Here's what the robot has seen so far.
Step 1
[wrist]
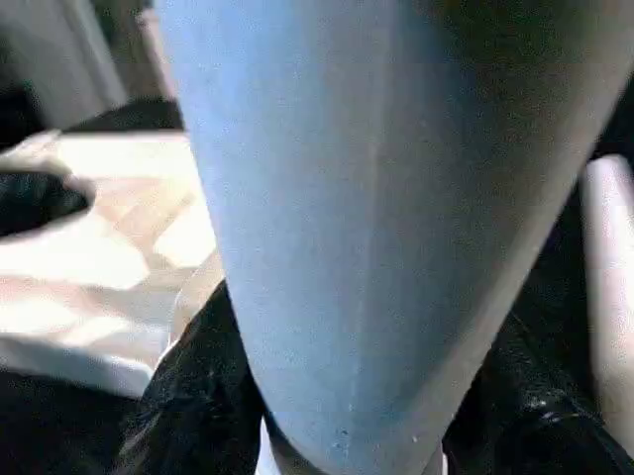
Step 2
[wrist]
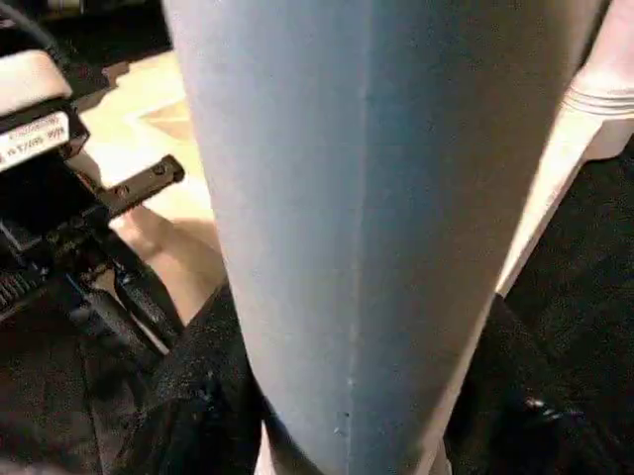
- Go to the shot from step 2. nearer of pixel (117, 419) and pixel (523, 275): pixel (117, 419)
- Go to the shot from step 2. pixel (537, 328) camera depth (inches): 9
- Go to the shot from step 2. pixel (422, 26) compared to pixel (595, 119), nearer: pixel (422, 26)
